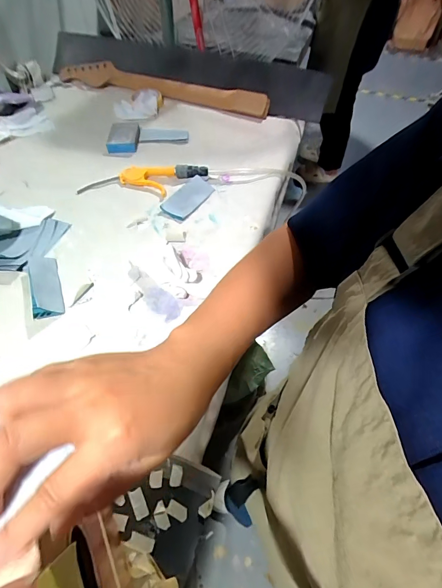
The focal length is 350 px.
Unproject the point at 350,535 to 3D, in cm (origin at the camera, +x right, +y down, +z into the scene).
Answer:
(6.6, 12.4, 17.7)

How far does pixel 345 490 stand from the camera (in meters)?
0.180

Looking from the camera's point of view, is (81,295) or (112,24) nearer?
(81,295)

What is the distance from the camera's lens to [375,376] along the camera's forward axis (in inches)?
6.82

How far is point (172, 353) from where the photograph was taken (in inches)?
8.73

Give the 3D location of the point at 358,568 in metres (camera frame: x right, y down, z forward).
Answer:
(0.069, 0.138, 0.173)

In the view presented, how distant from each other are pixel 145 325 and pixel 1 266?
0.973ft

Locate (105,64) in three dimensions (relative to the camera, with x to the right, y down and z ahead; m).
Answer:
(-0.318, -0.633, 0.953)

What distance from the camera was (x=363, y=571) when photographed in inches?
6.68

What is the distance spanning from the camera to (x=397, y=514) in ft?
0.488

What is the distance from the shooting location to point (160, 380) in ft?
0.663

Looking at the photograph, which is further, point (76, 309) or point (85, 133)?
point (85, 133)

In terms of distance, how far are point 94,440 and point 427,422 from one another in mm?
155

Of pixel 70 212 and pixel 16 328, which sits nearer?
pixel 16 328

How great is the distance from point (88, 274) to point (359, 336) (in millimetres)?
544

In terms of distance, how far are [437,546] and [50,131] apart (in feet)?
3.524

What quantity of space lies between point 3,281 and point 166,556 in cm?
50.7

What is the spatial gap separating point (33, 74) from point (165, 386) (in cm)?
123.5

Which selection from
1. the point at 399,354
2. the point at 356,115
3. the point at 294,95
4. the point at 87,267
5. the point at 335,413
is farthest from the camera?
the point at 356,115

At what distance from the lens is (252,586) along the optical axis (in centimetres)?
96.0

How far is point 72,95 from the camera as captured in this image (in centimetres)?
97.4

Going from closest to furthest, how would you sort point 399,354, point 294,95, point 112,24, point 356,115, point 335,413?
1. point 399,354
2. point 335,413
3. point 294,95
4. point 112,24
5. point 356,115

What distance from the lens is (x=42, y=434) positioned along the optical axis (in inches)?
6.42
